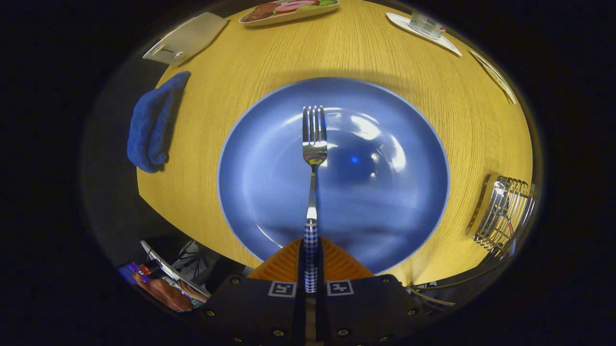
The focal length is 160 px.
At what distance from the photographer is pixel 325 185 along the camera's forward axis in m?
0.14

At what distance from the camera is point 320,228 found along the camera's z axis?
146 mm

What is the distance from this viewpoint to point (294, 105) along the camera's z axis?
12.4cm

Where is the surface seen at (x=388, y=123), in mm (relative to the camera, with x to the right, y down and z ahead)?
(67, -55, 118)

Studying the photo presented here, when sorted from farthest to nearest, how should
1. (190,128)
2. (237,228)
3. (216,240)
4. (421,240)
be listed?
(216,240), (190,128), (237,228), (421,240)

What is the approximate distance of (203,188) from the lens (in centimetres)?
17.3

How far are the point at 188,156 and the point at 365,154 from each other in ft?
0.74

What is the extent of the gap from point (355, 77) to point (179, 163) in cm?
26.9

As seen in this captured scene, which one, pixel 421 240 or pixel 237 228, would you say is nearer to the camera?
pixel 421 240

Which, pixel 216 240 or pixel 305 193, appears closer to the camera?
pixel 305 193

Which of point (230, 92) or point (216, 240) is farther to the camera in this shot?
point (216, 240)

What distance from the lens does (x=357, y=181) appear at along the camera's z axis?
0.14m

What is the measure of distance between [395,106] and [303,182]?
0.11 m

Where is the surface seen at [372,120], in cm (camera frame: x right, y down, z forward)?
(5.3, -5.9, 12.2)

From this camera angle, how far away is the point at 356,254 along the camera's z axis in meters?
0.14

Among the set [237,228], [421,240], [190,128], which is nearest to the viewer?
[421,240]

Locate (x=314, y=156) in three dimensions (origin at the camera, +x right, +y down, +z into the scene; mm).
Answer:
(3, -23, 135)

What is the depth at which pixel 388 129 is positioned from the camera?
12.0 centimetres

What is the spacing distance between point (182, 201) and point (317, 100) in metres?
0.25

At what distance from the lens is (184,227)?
203 millimetres

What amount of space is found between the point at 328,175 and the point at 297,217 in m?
0.06

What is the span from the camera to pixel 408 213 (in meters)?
0.13

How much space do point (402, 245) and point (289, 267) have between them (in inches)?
4.31
